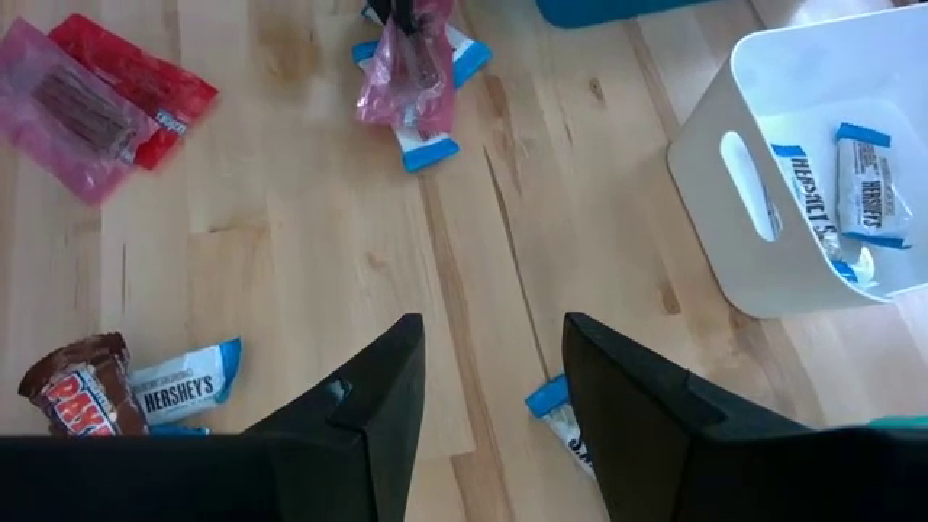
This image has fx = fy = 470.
position of the brown candy bar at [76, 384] wrt camera, x right, y down, z forward, units mm?
(-167, 54, 201)

Please determine the vector pointing from the gripper's fingertips to the pink packet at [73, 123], with components in mm along the camera axes (x right, y down, z forward).
(-234, -96, 159)

